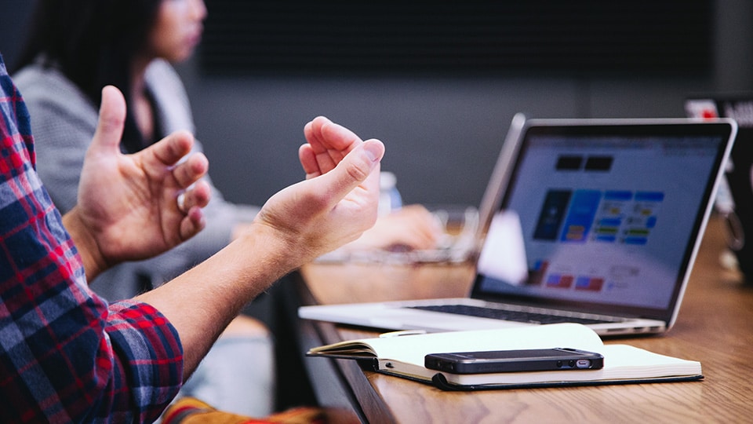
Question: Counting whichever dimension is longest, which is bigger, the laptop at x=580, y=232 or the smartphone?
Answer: The laptop.

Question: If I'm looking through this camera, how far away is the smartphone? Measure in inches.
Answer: 34.1 inches.

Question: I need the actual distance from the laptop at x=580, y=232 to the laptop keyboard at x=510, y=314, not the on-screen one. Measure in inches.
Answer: 4.2 inches.

